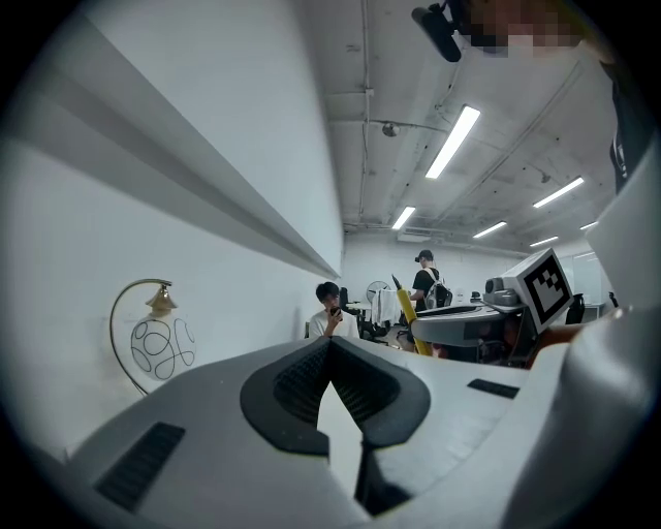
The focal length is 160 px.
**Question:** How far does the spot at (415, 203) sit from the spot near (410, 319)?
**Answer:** 4.17 m.

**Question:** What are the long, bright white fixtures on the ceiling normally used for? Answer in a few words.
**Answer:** Lighting the room

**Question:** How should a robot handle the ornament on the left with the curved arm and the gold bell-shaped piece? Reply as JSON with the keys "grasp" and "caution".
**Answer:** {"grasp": "hold the curved arm firmly", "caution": "move slowly and avoid knocking the hanging part"}

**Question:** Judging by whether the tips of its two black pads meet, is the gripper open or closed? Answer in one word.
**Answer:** Closed

